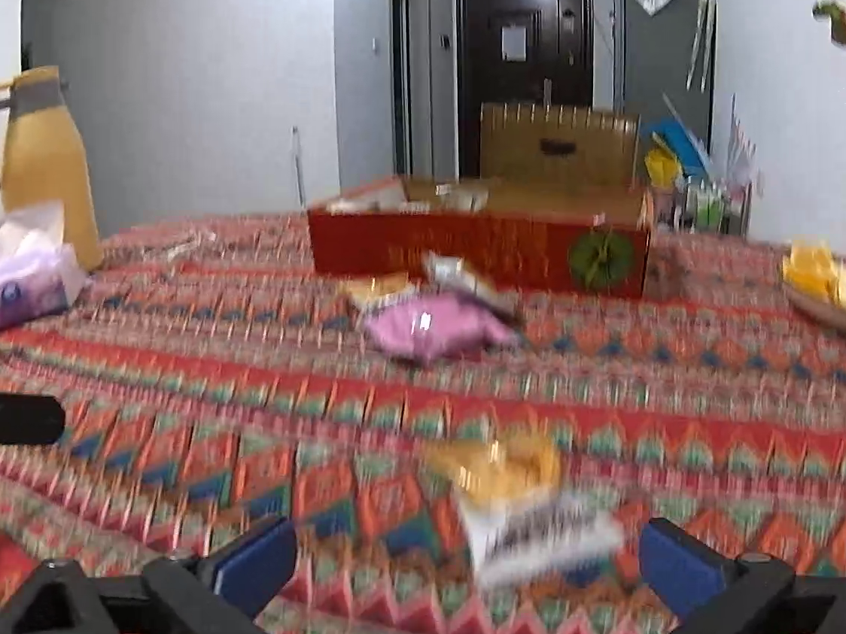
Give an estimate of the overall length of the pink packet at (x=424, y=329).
Roughly 86 millimetres
